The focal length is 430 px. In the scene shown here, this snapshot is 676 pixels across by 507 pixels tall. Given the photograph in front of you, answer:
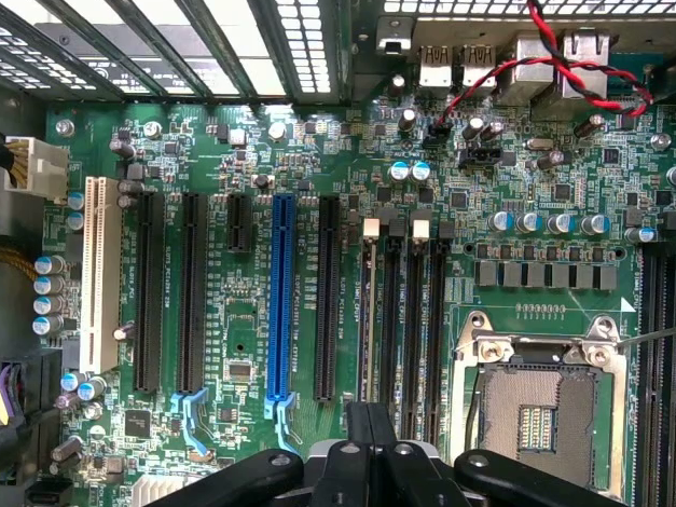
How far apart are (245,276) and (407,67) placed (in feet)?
0.389

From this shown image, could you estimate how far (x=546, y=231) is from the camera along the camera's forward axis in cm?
19.0

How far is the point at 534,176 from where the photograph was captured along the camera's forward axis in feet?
0.626

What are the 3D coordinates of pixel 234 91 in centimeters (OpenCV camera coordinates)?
(-4.5, -7.1, 18.5)

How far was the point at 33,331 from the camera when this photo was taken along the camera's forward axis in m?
0.196

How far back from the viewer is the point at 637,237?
7.18 inches

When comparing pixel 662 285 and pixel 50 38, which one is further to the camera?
pixel 662 285

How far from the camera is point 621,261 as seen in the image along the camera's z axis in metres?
0.189

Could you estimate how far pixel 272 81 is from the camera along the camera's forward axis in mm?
175

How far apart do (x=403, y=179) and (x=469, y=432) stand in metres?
0.117

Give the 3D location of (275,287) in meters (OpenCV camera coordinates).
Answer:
(-0.027, 0.015, 0.185)

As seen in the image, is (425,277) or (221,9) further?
(425,277)

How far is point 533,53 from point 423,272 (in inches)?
3.82

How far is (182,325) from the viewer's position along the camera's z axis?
0.186m

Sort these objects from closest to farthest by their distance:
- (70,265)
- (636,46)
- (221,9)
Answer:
(221,9) → (636,46) → (70,265)

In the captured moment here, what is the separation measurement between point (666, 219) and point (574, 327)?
61 millimetres

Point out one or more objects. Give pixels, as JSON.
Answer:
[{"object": "ram", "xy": [368, 307]}]

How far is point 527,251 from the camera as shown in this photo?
190 millimetres
